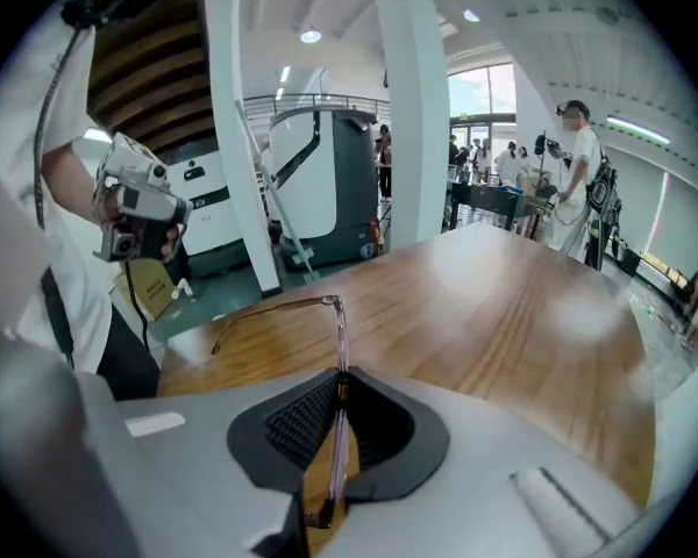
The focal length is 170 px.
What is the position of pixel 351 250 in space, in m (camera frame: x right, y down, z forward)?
(0.021, -0.206, 1.253)

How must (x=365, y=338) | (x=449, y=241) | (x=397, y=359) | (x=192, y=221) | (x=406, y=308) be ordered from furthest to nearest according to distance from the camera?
1. (x=192, y=221)
2. (x=449, y=241)
3. (x=406, y=308)
4. (x=365, y=338)
5. (x=397, y=359)

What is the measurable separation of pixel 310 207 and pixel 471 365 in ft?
3.637

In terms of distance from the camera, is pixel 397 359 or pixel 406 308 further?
pixel 406 308

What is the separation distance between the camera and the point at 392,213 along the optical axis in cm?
103.3

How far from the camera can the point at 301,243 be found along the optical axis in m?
1.163

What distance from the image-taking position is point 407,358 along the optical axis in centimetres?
18.5

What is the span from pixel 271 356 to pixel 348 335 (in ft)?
0.334

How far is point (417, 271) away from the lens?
0.337m

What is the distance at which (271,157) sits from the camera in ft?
3.066

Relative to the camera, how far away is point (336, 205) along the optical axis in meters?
1.084

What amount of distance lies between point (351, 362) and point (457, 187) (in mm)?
1421

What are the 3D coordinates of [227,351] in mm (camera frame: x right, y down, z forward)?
(-169, 101, 203)

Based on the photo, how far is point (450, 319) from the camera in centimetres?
22.7

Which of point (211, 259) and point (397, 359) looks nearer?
point (397, 359)

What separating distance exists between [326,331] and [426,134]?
3.064 ft

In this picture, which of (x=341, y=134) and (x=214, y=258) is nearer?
(x=341, y=134)

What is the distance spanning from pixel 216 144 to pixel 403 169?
4.308 ft

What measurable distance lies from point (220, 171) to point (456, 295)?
5.162ft

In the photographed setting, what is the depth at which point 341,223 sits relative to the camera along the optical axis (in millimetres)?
1147

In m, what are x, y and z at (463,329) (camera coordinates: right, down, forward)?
(0.154, 0.068, 0.208)

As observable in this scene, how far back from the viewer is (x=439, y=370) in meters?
0.168

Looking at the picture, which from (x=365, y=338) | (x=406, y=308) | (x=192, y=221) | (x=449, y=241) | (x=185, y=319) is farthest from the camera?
(x=192, y=221)
